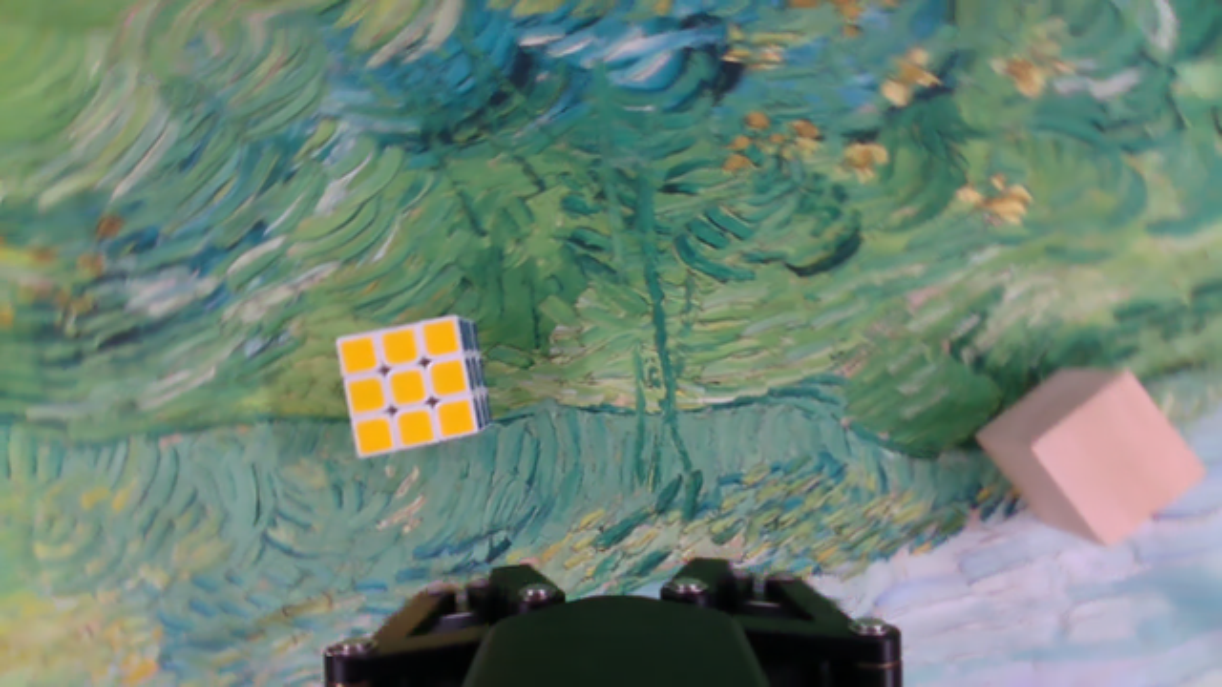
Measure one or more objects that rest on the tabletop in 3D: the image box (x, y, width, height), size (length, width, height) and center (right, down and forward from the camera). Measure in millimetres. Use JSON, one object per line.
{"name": "pink wooden cube", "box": [978, 370, 227, 174], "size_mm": [67, 66, 58], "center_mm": [226, 53, 419]}

